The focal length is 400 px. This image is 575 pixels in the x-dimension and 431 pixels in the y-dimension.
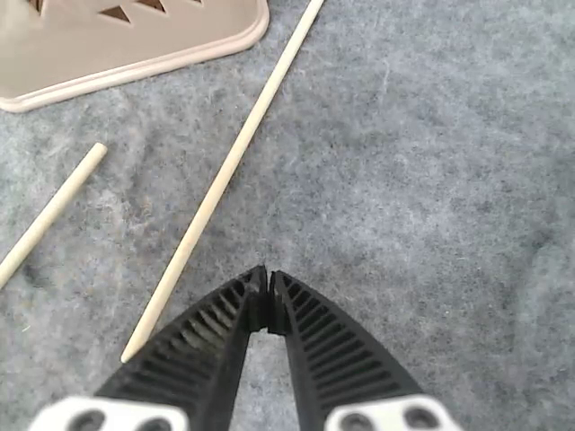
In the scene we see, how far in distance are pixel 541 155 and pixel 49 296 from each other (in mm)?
202

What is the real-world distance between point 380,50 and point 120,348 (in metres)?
0.165

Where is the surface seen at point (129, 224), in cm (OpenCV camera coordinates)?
(-7.0, 0.3, 17.1)

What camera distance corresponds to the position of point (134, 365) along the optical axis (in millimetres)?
88

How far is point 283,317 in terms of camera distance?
0.115 metres

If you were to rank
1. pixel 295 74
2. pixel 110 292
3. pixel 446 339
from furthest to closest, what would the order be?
pixel 295 74 > pixel 110 292 > pixel 446 339

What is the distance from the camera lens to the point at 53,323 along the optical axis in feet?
0.528

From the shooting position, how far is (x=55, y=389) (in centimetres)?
15.3

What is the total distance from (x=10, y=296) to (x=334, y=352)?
0.145 meters

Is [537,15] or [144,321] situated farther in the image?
[537,15]

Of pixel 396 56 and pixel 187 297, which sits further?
pixel 396 56

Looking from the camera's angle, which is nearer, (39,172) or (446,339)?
(446,339)

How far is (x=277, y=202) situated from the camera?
0.543ft

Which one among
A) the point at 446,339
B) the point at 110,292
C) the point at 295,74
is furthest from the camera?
the point at 295,74

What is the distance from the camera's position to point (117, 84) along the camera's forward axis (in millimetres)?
195

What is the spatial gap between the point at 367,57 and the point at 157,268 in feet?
0.422

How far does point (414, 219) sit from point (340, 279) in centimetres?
3.7

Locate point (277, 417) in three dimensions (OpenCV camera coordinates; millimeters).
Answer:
(-7, 69, 140)

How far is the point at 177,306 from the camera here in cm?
15.7

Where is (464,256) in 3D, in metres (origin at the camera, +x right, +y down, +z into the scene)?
(0.061, 0.014, 0.148)

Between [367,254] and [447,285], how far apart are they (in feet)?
0.099

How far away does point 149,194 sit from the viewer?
174 millimetres

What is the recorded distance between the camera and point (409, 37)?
183 mm
